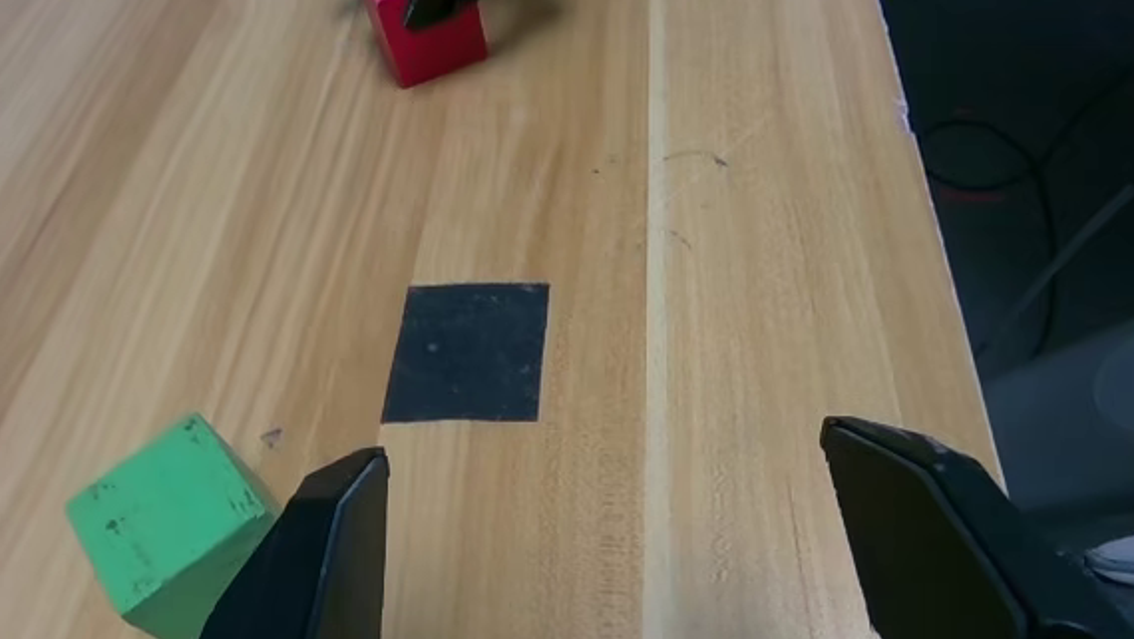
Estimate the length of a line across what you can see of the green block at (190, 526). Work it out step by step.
True size ≈ 4.4 cm
Edge pixels: (108, 592), (253, 477)
Apparent size = √((253 − 108)² + (592 − 477)²) = 185 px
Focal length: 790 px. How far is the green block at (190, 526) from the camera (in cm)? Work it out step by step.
Distance = focal length × true size ÷ apparent size = 790 × 4.4 ÷ 185 = 18.8 cm
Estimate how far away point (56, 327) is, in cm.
29.7
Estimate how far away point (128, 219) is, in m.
0.320
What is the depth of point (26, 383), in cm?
28.5
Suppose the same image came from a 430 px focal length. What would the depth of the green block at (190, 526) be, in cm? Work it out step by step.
Distance = focal length × true size ÷ apparent size = 430 × 4.4 ÷ 185 = 10.2 cm
